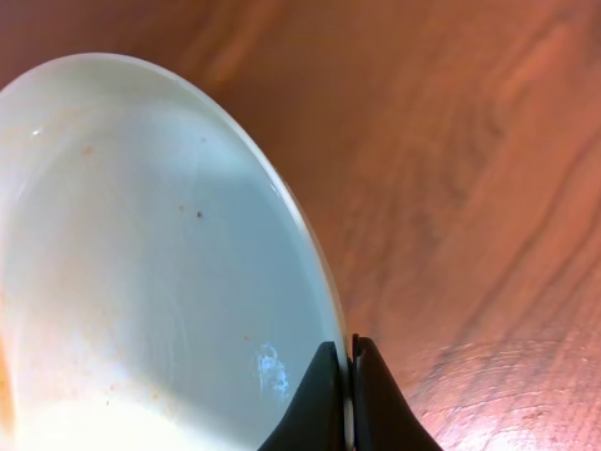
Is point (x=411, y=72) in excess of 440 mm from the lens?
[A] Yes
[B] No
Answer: [B] No
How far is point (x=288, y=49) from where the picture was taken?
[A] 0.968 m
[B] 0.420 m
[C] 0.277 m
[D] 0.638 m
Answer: [C] 0.277 m
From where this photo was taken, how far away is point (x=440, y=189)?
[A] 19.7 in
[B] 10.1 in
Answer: [B] 10.1 in
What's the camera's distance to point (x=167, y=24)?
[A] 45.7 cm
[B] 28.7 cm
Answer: [B] 28.7 cm
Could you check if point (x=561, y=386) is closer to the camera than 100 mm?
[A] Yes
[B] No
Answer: [B] No
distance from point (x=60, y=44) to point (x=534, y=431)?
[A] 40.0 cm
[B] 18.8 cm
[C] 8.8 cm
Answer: [A] 40.0 cm
